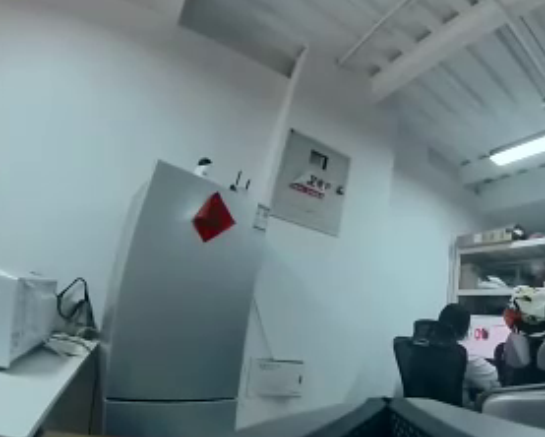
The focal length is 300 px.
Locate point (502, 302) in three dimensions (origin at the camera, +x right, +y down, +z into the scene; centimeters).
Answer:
(216.3, 79.0, 218.0)

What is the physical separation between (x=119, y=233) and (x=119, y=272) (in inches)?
23.85

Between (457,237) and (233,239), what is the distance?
2.387 metres

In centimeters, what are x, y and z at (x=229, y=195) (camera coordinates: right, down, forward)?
(-17.7, -9.3, 128.6)

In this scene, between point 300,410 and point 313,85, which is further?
point 313,85

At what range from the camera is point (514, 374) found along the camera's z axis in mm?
708

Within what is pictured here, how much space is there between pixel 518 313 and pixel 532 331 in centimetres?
8.0

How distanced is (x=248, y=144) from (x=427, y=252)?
1836 mm

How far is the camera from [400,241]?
237.3 cm

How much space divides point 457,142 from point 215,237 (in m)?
2.625

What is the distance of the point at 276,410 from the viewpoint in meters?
1.504

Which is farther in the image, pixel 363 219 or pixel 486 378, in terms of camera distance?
pixel 363 219

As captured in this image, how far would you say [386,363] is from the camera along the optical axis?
6.740 ft

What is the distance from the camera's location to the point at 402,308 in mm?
2231

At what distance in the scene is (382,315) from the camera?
2123 millimetres

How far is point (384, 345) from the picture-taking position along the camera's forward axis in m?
2.078

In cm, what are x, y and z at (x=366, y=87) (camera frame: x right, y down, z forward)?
(70.0, -108.7, 227.8)

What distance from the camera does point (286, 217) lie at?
1.781 metres

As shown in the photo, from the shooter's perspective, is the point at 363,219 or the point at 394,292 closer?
the point at 363,219

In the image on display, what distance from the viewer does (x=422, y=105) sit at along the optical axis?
2.340 m

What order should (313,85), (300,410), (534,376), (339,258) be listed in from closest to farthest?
(534,376) → (300,410) → (339,258) → (313,85)

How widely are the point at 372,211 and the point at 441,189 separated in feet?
4.177

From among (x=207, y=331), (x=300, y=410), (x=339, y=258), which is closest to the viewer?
(x=207, y=331)
